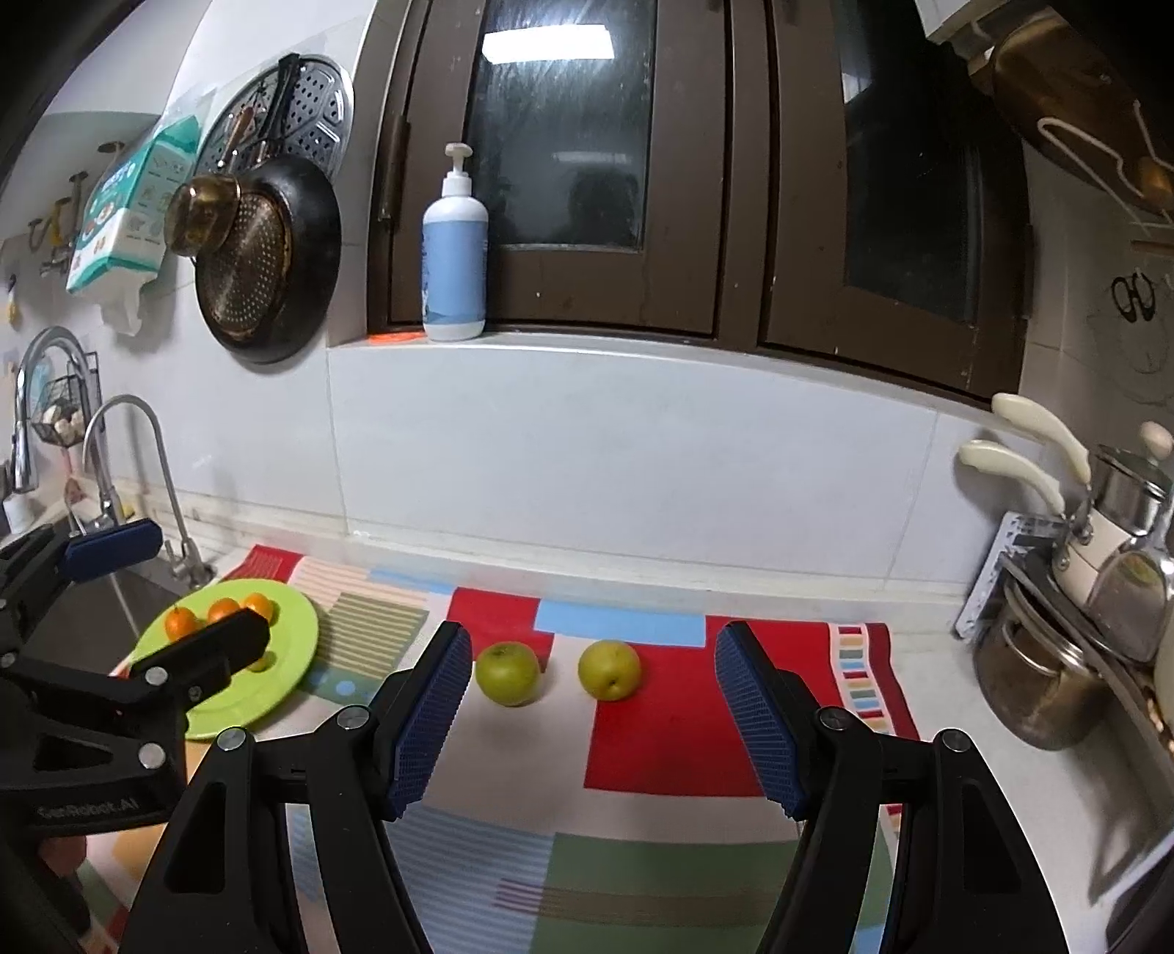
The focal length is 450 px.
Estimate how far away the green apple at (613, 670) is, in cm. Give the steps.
Actual span ≈ 4.8 cm
Edge pixels: (577, 670), (641, 670)
Apparent span = 641 - 577 = 64 px
Distance from the camera = focal length · actual span / apparent span = 450 · 4.8 / 64 = 33.8 cm
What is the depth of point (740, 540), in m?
0.406
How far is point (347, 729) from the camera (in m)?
0.069
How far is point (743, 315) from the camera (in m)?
0.384
